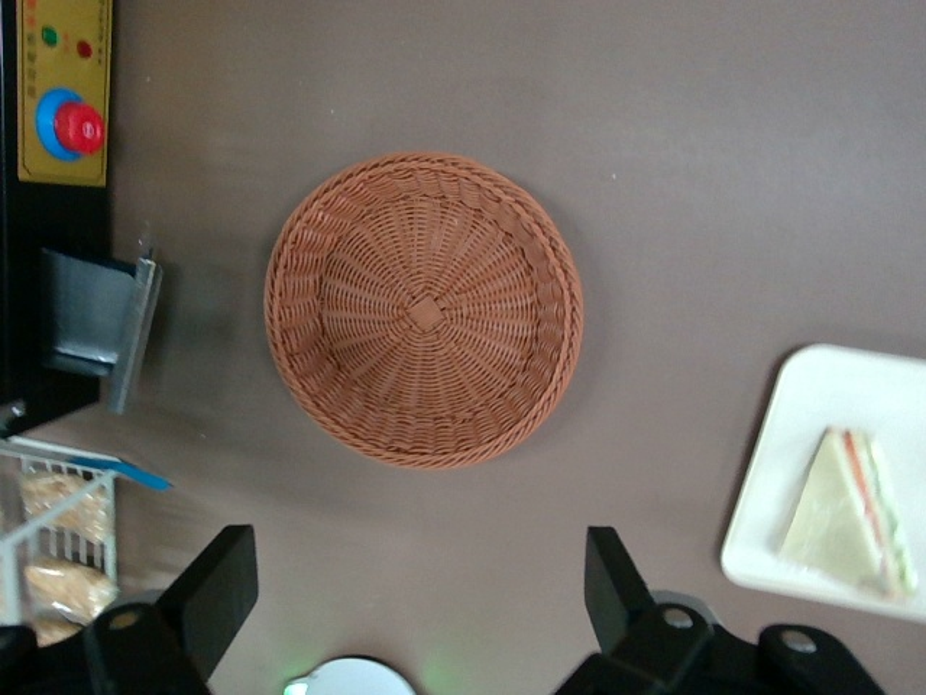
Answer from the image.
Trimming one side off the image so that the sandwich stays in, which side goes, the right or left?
left
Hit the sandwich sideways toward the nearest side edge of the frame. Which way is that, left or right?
right
